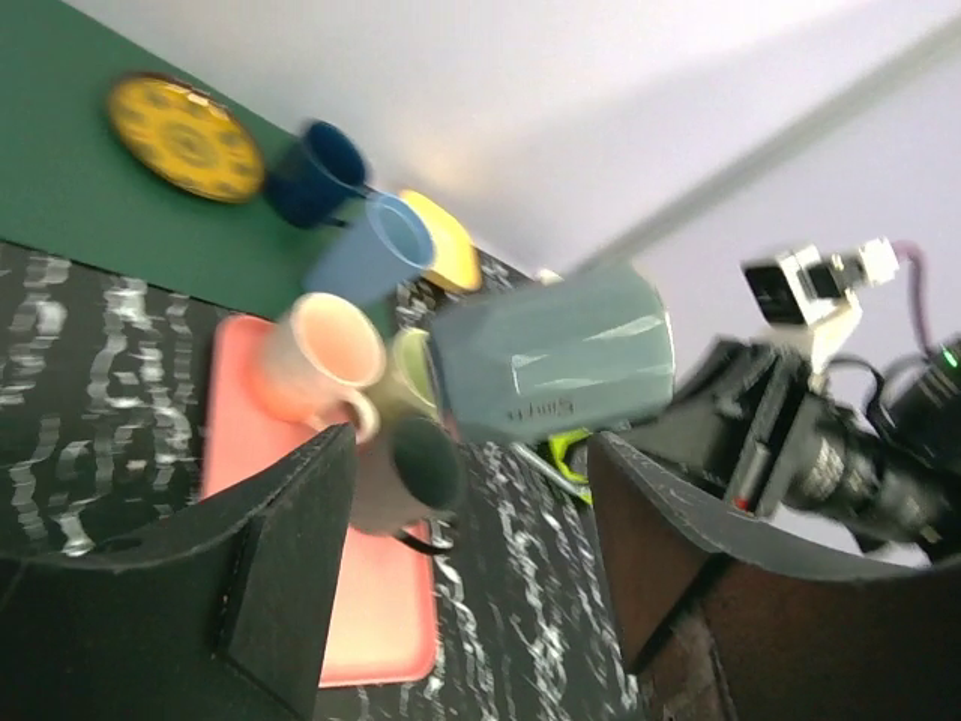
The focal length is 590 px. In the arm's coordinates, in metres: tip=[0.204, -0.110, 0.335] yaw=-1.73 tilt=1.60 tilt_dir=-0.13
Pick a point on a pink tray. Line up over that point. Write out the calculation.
Pink tray: at (382, 642)
Where the gripper would land: (31, 677)
Gap right in the picture ~ 0.232 m
Gap up in the picture ~ 0.071 m
Picture right, in the arm's axes = (cos(yaw), sin(yaw)) = (cos(-1.73), sin(-1.73)) = (-0.159, -0.987)
Picture up, in the arm's axes = (-sin(yaw), cos(yaw)) = (0.987, -0.159)
Move = gap right * picture right + gap up * picture up = 0.232 * (-0.159, -0.987) + 0.071 * (0.987, -0.159) = (0.033, -0.240) m
New position = tip + move = (0.204, -0.110) + (0.033, -0.240) = (0.237, -0.350) m
Distance to move = sqrt(0.033**2 + (-0.240)**2) = 0.242 m
Lined up already (within 0.02 m)? 0.242 >= 0.02, so no
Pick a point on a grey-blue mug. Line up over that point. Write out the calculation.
Grey-blue mug: at (535, 361)
Where the gripper would land: (31, 677)
Gap right in the picture ~ 0.068 m
Gap up in the picture ~ 0.093 m
Picture right, in the arm's axes = (cos(yaw), sin(yaw)) = (cos(-1.73), sin(-1.73)) = (-0.159, -0.987)
Picture up, in the arm's axes = (-sin(yaw), cos(yaw)) = (0.987, -0.159)
Move = gap right * picture right + gap up * picture up = 0.068 * (-0.159, -0.987) + 0.093 * (0.987, -0.159) = (0.081, -0.082) m
New position = tip + move = (0.204, -0.110) + (0.081, -0.082) = (0.285, -0.192) m
Distance to move = sqrt(0.081**2 + (-0.082)**2) = 0.115 m
Lined up already (within 0.02 m)? 0.115 >= 0.02, so no
